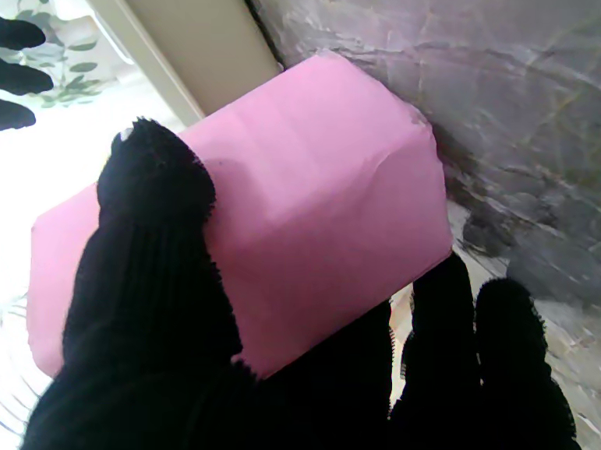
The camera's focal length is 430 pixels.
Q1. Depth to pixel (535, 191), please. Report lengths in centimeters. Digits only.
A1. 9.3

Q2. quick q: pixel (549, 344) farther from cam than pixel (437, 1)? (Y/N)
A2. Y.

Q3. I'd like to know the distance between pixel (549, 344) and pixel (535, 191). Report lengths in centimeters. Digits only.
A3. 7.4

Q4. Would you say pixel (469, 29) sits under 4 centimeters away from the camera? (Y/N)
A4. N.

Q5. Quick one: depth of pixel (199, 71) in centimeters? Digits only.
A5. 15.5

Q6. Is pixel (594, 388) nearer to the camera than pixel (570, 237), or the other way round?
A6. pixel (570, 237)

